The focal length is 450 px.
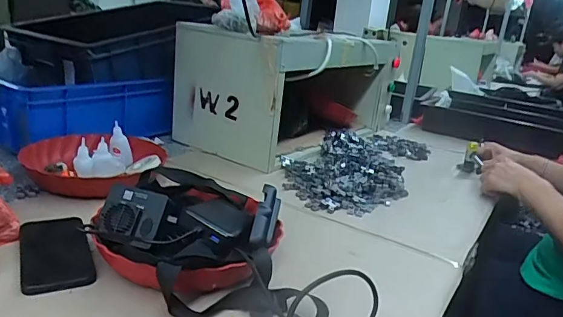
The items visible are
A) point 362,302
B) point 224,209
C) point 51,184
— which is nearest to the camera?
point 362,302

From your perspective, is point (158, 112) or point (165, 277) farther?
point (158, 112)

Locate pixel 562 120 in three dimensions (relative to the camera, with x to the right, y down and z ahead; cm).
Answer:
(116.7, -15.7, 188.8)

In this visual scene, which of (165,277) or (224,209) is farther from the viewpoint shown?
(224,209)

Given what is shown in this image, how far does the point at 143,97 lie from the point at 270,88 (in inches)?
13.67

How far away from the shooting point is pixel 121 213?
1.879 ft

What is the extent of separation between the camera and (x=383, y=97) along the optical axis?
1.468 m

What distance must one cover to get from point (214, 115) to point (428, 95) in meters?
1.072

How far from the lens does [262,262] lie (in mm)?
538

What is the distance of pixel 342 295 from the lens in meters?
0.498

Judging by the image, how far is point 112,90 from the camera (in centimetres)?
102.2

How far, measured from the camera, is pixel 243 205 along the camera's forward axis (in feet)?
2.247

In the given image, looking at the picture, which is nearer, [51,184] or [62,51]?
[51,184]

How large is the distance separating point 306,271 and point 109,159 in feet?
1.303

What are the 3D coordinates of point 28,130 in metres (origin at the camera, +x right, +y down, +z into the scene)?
(-0.503, -0.055, 0.904)

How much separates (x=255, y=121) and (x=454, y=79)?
1.690m

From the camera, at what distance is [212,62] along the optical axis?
1010 mm

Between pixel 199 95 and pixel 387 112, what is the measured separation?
0.719 m

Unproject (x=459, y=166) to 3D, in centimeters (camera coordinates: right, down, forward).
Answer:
(45.8, 2.1, 117.1)

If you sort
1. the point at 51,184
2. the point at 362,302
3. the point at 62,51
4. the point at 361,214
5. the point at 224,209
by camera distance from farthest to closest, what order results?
the point at 62,51 > the point at 361,214 > the point at 51,184 > the point at 224,209 > the point at 362,302

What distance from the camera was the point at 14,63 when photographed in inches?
42.27

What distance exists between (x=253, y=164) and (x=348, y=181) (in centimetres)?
25.5

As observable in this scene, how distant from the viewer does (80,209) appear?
0.755m
